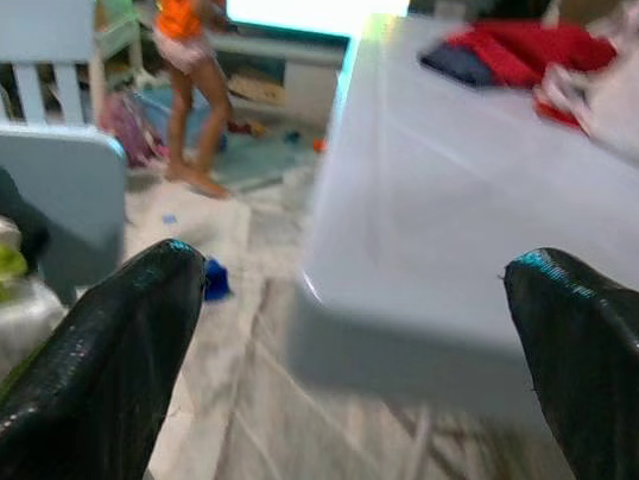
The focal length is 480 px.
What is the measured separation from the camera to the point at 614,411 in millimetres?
69

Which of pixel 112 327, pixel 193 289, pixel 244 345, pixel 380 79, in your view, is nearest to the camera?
pixel 112 327

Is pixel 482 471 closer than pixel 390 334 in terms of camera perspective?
No

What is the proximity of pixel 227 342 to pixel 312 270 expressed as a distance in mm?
931

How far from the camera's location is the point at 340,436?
0.930 meters

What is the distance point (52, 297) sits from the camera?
1.059 ft

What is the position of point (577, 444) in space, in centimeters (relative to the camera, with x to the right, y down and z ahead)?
(4.2, 3.3, 7.7)

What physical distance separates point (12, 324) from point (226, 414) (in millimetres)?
728

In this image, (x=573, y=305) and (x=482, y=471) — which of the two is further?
(x=482, y=471)

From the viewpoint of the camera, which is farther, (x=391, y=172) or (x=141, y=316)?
(x=391, y=172)

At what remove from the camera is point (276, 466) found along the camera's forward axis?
873mm

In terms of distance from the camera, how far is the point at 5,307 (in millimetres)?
276

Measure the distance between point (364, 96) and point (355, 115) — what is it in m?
0.048

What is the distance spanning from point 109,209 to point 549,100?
1.410ft

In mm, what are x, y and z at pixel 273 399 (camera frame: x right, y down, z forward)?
(-93, 327, 973)

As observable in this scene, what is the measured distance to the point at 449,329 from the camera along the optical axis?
165mm

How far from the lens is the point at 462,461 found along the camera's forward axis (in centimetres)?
91.2

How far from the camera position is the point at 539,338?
0.291 ft

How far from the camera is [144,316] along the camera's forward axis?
73 millimetres

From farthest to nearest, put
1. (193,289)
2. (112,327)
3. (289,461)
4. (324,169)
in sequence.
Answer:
(289,461), (324,169), (193,289), (112,327)

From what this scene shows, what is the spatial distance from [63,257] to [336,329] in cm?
42.1

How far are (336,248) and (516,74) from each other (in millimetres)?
342

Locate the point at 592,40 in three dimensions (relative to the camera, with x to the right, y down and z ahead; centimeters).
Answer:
(25.4, -18.5, 44.4)
